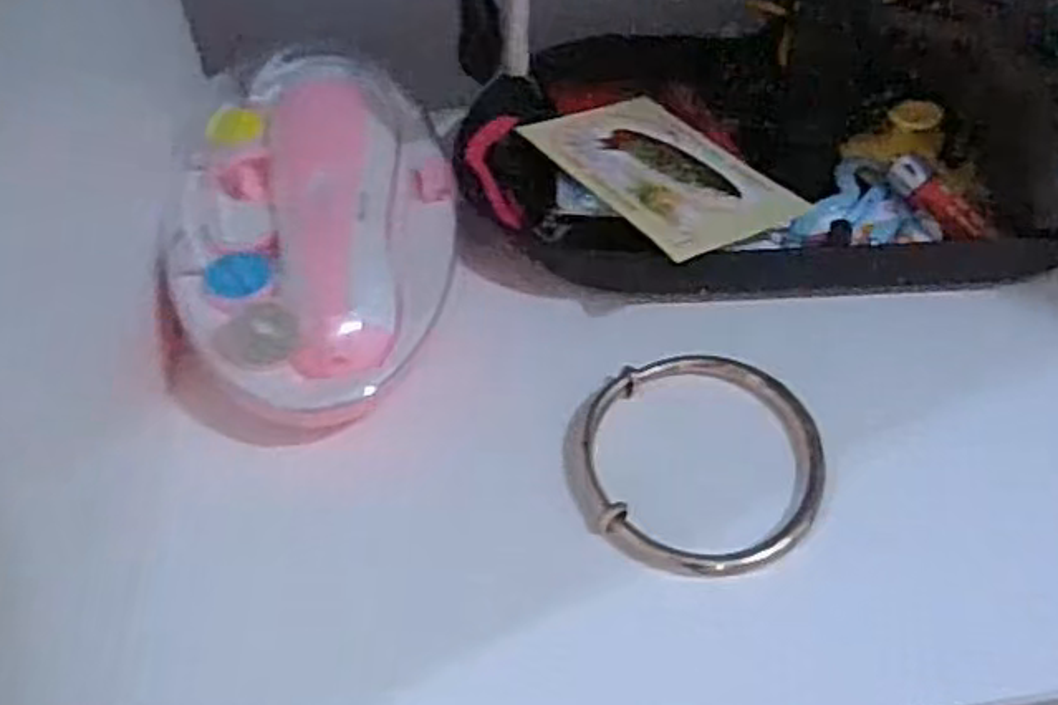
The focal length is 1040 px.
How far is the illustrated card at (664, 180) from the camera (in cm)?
33.4
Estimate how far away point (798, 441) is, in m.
0.281
